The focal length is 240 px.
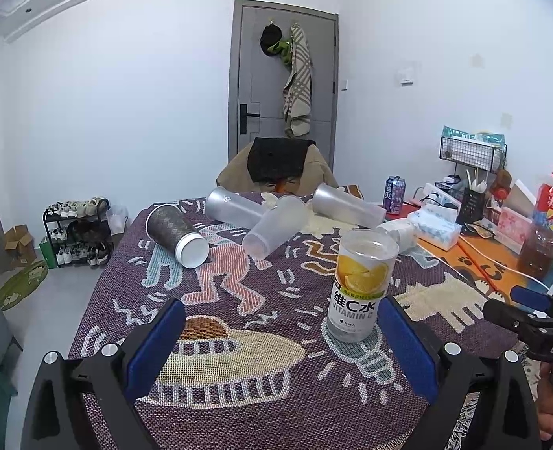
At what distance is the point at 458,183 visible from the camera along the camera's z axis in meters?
0.741

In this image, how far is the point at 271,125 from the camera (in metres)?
1.794

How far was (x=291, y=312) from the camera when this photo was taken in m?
0.321

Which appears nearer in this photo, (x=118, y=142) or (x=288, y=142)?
(x=288, y=142)

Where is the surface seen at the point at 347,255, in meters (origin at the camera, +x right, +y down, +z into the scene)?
(0.068, 0.029, 0.225)

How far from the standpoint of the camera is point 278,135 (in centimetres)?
184.3

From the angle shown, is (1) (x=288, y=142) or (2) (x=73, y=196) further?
(2) (x=73, y=196)

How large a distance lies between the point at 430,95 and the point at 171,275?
1.346 meters

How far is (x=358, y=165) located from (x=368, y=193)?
0.241 meters

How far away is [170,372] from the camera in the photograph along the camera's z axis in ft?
0.700

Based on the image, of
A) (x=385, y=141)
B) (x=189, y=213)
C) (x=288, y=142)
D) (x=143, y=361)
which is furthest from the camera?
(x=385, y=141)

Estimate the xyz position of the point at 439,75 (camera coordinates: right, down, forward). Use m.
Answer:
(0.807, -0.755, 0.824)

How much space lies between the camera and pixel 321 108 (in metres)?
1.837

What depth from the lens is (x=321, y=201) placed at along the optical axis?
624mm

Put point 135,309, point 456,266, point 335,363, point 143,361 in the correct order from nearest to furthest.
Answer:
1. point 143,361
2. point 335,363
3. point 135,309
4. point 456,266

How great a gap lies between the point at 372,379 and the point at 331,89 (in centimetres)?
208.2

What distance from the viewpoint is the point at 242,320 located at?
0.988ft

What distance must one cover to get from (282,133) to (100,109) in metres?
1.520

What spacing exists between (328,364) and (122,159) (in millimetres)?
1964

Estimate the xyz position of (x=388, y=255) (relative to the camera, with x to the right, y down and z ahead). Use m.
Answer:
(0.107, 0.029, 0.213)

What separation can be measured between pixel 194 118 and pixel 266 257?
157.3cm

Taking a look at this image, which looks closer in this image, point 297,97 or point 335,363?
point 335,363

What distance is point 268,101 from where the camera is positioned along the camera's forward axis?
1.713 metres
